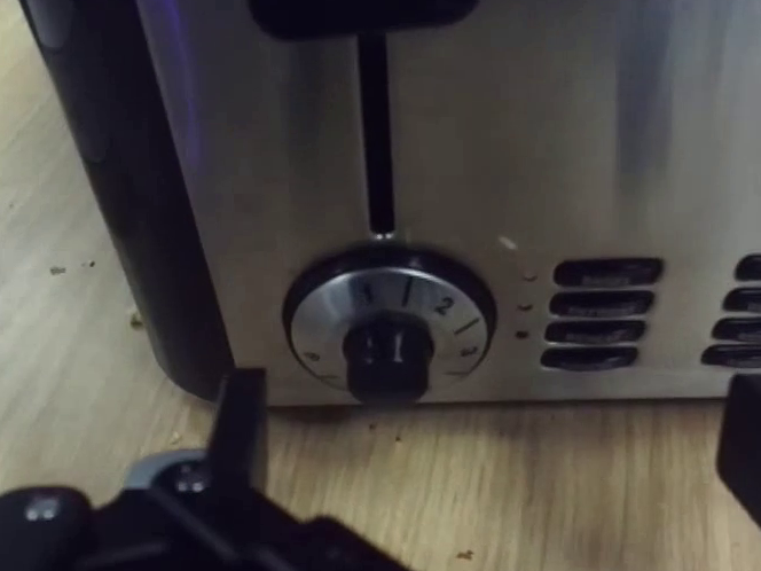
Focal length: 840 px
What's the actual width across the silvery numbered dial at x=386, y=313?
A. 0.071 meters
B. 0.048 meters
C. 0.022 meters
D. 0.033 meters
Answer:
B. 0.048 meters
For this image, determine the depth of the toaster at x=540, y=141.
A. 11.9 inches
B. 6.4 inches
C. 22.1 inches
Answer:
B. 6.4 inches
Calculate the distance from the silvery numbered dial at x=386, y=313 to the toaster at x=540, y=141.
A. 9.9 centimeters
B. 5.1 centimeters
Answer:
B. 5.1 centimeters
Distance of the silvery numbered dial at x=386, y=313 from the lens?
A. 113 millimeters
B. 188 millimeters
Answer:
B. 188 millimeters
